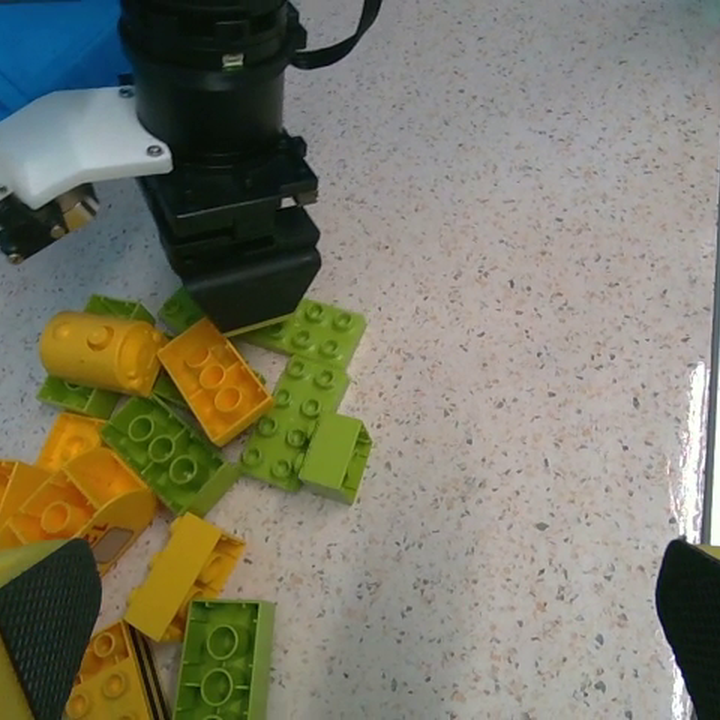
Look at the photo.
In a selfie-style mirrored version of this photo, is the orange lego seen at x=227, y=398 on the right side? yes
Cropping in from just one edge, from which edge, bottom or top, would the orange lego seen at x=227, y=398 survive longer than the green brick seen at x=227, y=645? bottom
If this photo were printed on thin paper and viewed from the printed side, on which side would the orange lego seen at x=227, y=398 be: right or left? left
